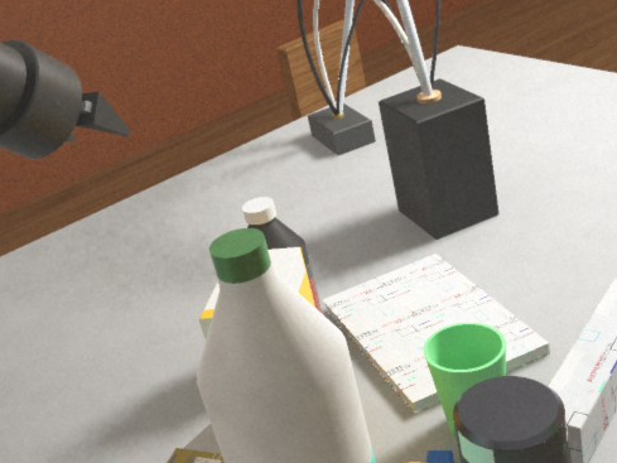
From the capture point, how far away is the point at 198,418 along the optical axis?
2.723 ft

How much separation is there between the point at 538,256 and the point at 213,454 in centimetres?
44.4

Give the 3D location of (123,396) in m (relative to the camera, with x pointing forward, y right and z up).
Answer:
(0.885, -0.192, -0.171)

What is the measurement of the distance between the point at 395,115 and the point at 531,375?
0.351 m

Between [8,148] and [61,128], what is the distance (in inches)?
1.73

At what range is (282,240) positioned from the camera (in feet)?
2.674

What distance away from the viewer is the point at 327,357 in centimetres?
46.8

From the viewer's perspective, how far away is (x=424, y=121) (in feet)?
3.135

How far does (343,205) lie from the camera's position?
1.154 meters

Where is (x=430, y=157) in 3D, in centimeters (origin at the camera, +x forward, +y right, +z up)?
(97.6, 13.6, 8.3)

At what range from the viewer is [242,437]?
46.7 centimetres

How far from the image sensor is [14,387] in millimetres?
941

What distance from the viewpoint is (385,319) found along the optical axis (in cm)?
88.4

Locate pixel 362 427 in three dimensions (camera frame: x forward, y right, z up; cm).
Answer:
(50.3, 3.1, -11.3)

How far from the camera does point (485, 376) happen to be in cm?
68.6
